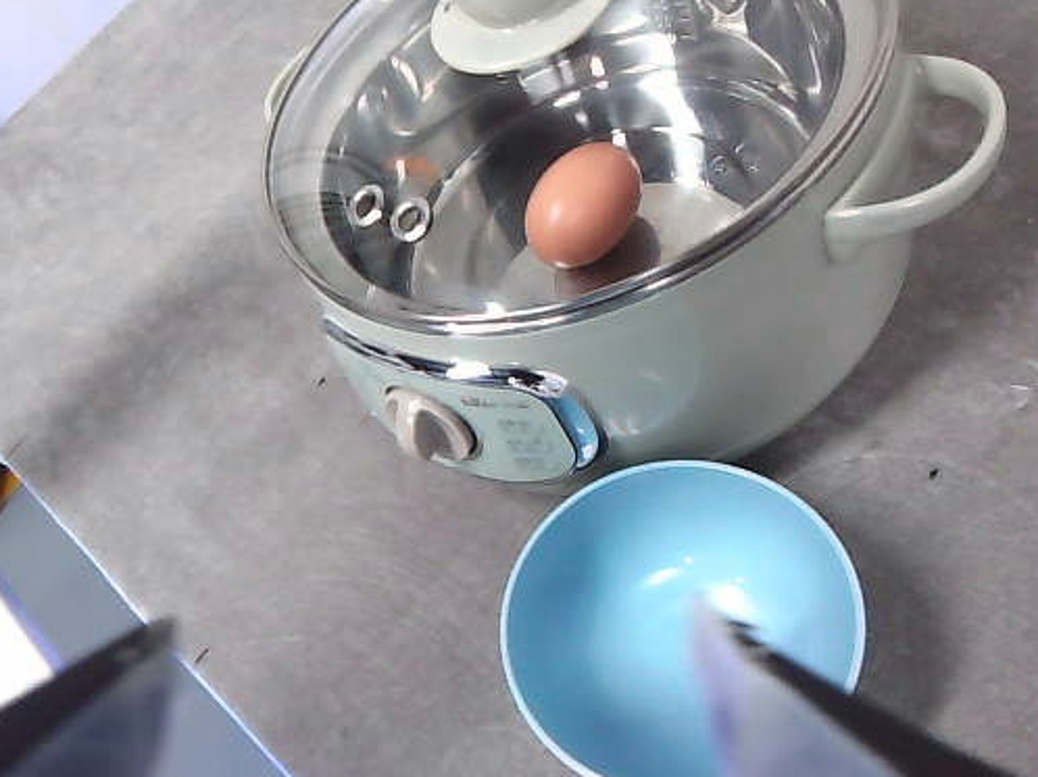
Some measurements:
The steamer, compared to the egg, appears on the right side in the image.
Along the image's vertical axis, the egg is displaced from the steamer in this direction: up.
